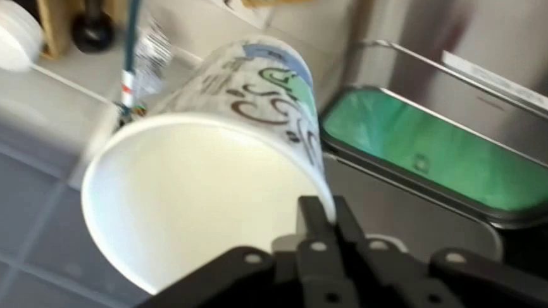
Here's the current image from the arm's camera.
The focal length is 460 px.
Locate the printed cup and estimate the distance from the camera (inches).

(207, 183), 8.3 inches

